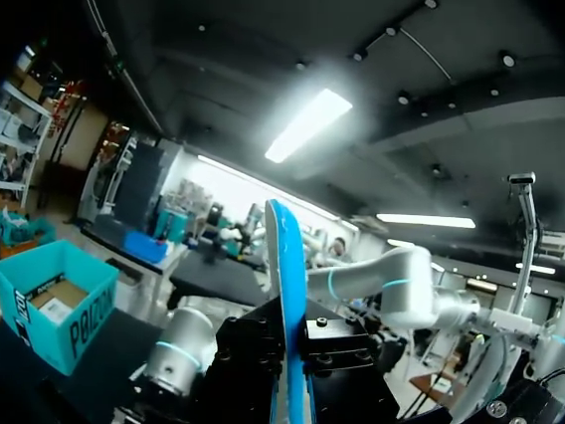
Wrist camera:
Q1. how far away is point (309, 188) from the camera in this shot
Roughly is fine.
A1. 16 ft

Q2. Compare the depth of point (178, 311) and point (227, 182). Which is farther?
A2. Point (227, 182)

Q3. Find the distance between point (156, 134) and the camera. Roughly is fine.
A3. 14 ft

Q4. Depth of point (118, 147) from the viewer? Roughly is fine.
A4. 10 ft

